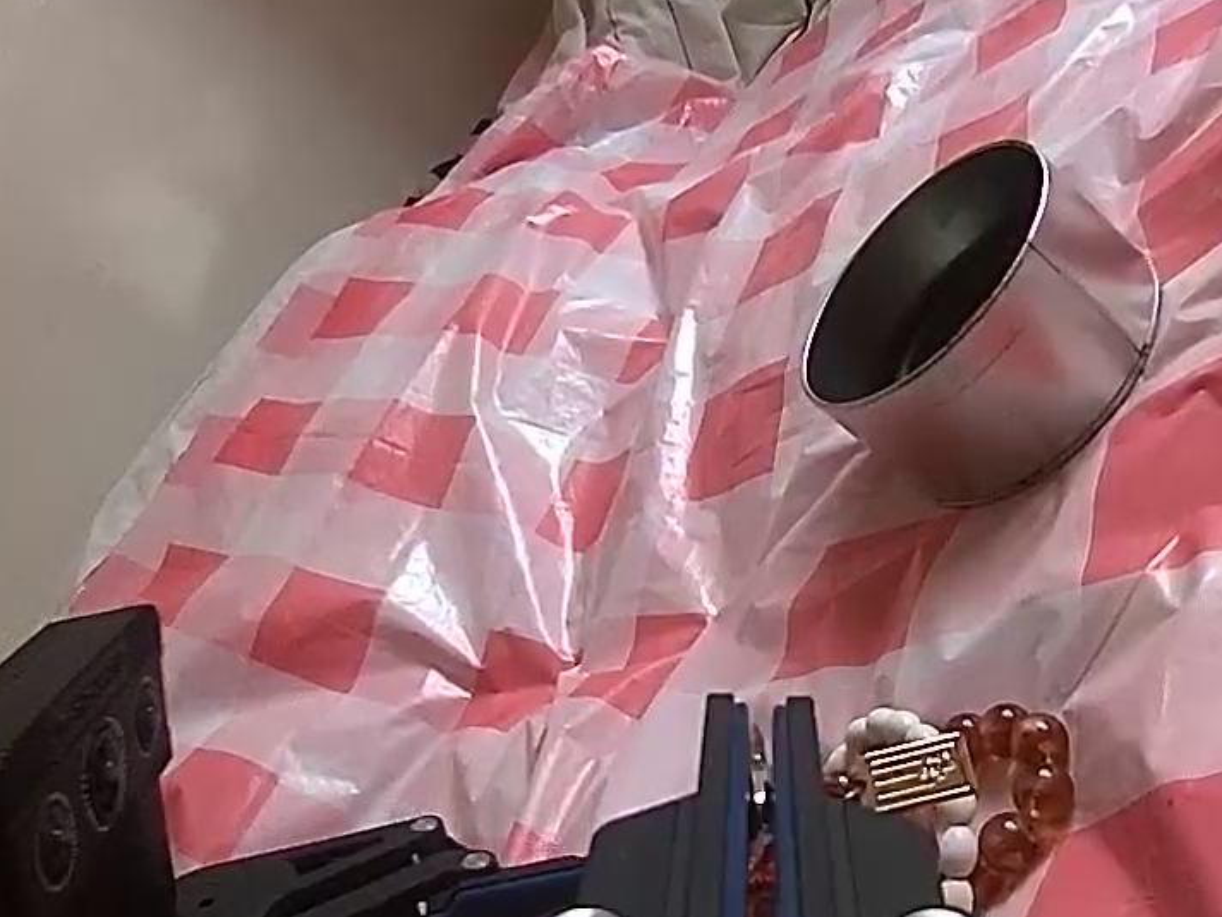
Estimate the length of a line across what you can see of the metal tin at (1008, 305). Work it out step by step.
Actual size: about 9.0 cm
Edges: (871, 449), (1100, 211)
Apparent size = sqrt((1100 - 871)^2 + (449 - 211)^2) = 330 px
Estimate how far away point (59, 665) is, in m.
0.165
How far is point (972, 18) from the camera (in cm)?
53.9
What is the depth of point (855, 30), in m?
0.686
